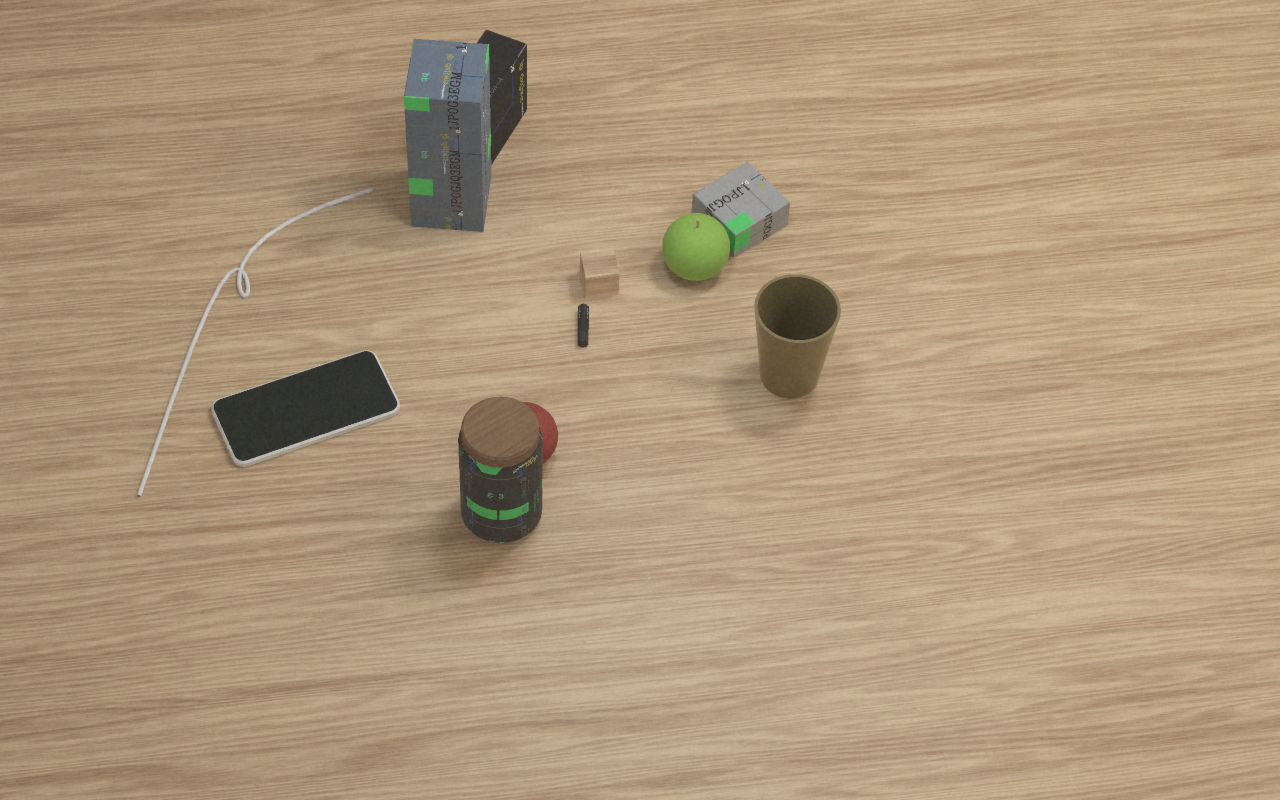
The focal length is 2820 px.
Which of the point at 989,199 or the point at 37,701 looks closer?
the point at 37,701

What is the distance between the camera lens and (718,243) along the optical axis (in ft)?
8.639

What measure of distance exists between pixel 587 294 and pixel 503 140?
0.205m

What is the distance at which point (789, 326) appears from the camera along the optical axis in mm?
2596

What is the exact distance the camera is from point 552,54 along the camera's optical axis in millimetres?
2836

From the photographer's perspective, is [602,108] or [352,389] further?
[602,108]

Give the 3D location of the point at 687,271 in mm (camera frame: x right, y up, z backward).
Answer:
(45, 120, -2638)

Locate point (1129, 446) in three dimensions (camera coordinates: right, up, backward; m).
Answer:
(0.447, -0.043, -2.573)

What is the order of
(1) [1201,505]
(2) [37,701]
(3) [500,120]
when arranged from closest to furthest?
(2) [37,701] < (1) [1201,505] < (3) [500,120]

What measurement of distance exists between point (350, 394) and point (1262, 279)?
87.5 cm

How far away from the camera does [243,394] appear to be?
2.567m

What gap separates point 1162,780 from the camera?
2371 mm

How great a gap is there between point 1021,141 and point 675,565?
611 mm

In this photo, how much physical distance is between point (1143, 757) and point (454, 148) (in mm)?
831

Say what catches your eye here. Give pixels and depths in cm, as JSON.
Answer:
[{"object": "box", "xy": [448, 134], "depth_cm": 258.6}, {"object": "cube", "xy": [599, 273], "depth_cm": 263.2}]

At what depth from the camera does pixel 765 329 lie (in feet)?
8.243

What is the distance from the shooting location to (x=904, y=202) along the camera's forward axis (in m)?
2.736

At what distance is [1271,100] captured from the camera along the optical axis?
9.281 feet
